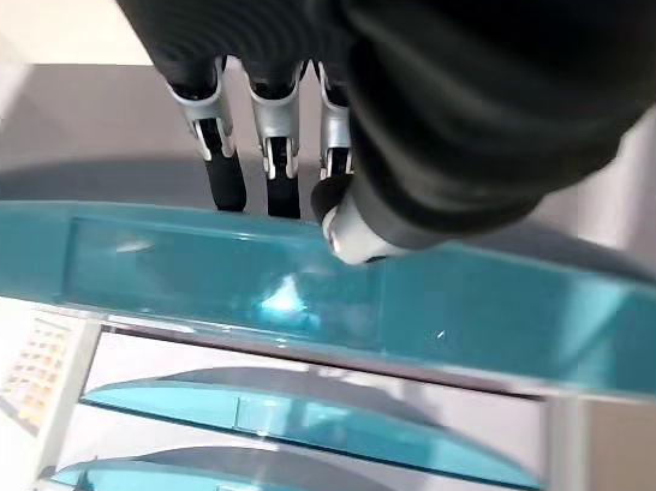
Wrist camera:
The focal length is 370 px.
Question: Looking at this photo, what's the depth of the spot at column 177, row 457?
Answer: about 29.1 centimeters

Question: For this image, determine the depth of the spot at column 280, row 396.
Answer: about 30.6 centimeters

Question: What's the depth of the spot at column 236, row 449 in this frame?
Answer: about 29.1 centimeters

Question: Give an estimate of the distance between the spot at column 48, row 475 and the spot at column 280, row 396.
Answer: about 22.8 centimeters

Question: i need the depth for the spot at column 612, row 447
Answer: about 29.1 centimeters

